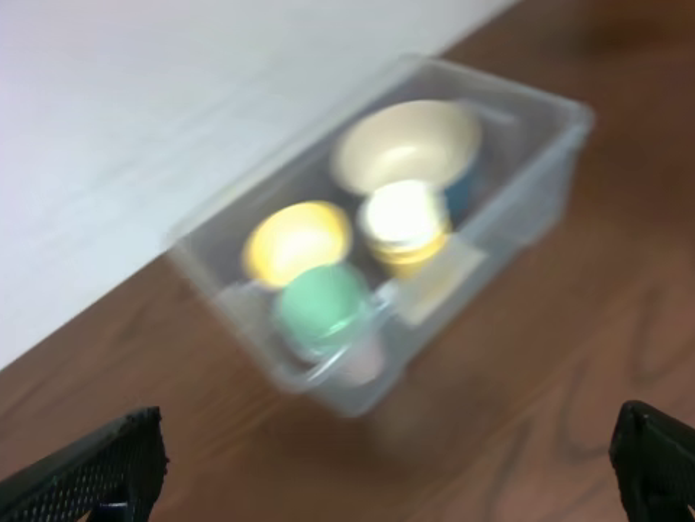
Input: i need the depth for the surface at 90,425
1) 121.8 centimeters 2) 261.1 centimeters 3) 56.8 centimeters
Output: 3) 56.8 centimeters
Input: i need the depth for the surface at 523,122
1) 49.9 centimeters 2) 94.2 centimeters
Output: 1) 49.9 centimeters
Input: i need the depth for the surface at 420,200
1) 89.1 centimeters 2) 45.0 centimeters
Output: 2) 45.0 centimeters
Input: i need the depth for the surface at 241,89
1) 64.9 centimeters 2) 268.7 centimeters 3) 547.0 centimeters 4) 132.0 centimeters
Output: 1) 64.9 centimeters
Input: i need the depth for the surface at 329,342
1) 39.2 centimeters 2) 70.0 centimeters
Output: 1) 39.2 centimeters
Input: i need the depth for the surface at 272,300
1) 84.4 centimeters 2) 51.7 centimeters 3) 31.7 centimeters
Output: 2) 51.7 centimeters
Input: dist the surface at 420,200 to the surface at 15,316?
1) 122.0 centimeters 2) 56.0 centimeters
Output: 2) 56.0 centimeters
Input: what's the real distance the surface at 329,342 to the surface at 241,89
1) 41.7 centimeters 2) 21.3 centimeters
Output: 1) 41.7 centimeters
